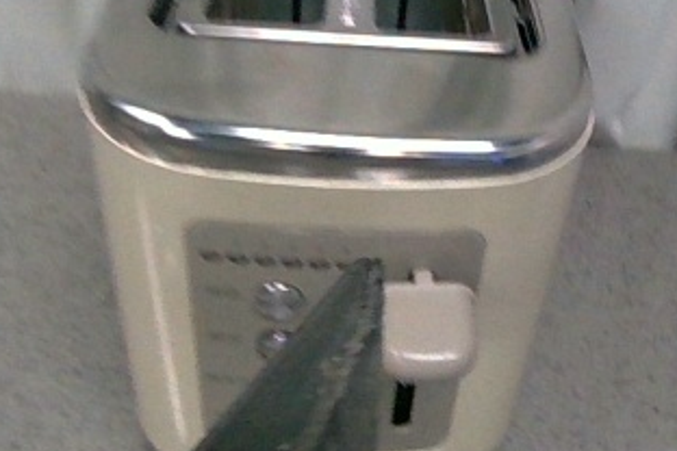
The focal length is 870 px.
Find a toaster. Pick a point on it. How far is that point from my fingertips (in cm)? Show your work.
Where the fingertips would meet: at (527, 284), depth ≈ 10.2 cm
Toaster: at (333, 72), depth ≈ 24.0 cm
Ahead = object depth - fingertip depth = 24.0 - 10.2 = 13.8 cm
Right of the fingertips ≈ -4.0 cm
Down from the fingertips ≈ -3.4 cm
Distance = √(ahead² + right² + down²) = √(13.8² + (-4.0)² + (-3.4)²) = 14.8 cm
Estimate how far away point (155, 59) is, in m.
0.237
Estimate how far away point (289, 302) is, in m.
0.250
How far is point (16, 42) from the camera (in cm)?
50.9
